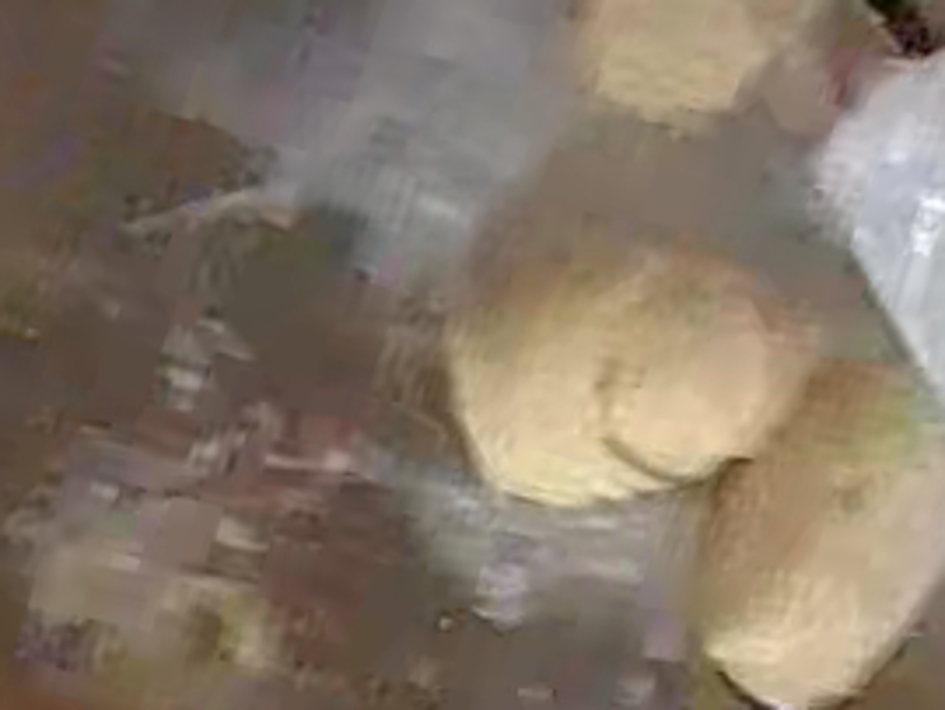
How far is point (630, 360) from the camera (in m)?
0.481
